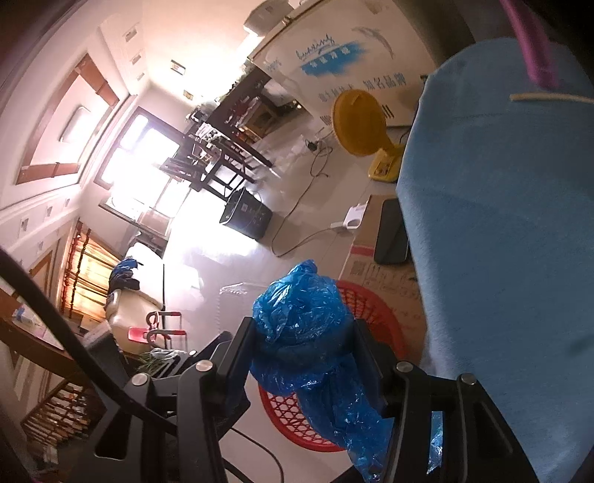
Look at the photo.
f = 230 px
The z-distance from the camera to the crumpled blue plastic bag seen at (304, 330) is 0.1m.
The spot at (294, 70) sits 1.0m from the camera.
The camera is separated from the spot at (180, 86) by 3.0m.
Of the spot at (257, 435) and the spot at (159, 290), the more remote from the camera is the spot at (159, 290).
The camera is separated from the spot at (174, 243) by 3.9m.
Of the spot at (143, 339) and the spot at (205, 199), the one nearer the lens is the spot at (143, 339).
The distance from the spot at (174, 243) to the crumpled blue plastic bag seen at (304, 330) is 4.5m.
